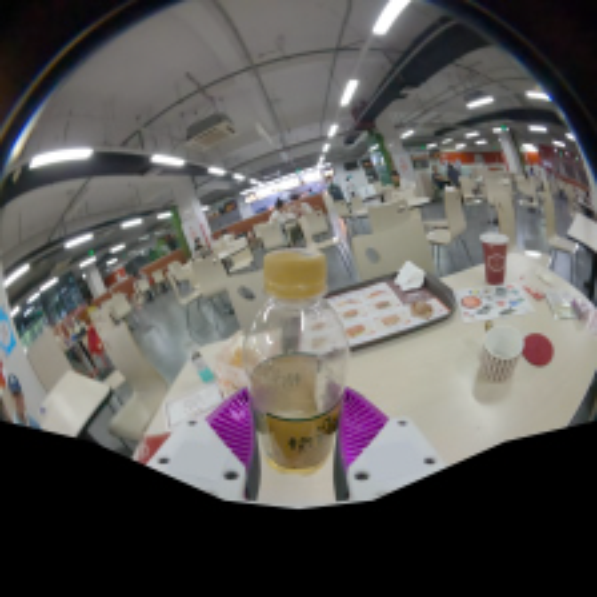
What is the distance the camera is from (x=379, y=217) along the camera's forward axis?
1660 mm

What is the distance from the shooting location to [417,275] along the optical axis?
596 millimetres

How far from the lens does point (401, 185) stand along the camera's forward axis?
4405 mm

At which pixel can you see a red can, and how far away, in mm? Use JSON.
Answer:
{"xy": [494, 257], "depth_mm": 422}

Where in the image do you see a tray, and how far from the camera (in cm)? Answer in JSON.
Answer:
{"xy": [390, 307], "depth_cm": 54.7}

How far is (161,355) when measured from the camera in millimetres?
2801

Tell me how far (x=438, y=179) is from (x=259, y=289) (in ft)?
21.303

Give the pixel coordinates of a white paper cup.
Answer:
(499, 361)

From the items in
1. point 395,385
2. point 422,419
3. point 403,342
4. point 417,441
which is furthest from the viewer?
point 403,342

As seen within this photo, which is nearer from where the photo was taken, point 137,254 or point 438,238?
point 438,238

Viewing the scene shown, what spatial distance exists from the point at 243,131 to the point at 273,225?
2869 mm

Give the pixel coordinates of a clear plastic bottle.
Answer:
[297, 374]

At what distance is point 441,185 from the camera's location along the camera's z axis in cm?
499.5

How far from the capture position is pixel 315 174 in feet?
22.898

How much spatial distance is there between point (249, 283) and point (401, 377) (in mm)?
679

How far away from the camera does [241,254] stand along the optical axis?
3729 millimetres

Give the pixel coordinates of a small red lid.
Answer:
(537,347)

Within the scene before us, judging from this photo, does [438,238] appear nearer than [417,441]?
No

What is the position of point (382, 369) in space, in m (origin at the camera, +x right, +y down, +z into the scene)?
(0.150, 0.131, 0.391)

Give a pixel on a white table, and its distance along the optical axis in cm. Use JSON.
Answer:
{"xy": [441, 401], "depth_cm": 27.6}

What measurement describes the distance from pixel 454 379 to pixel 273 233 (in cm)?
401.6

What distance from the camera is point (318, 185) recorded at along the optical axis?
706.5cm

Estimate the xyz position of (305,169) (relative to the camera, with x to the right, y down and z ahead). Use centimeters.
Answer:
(17.2, -425.7, 692.8)
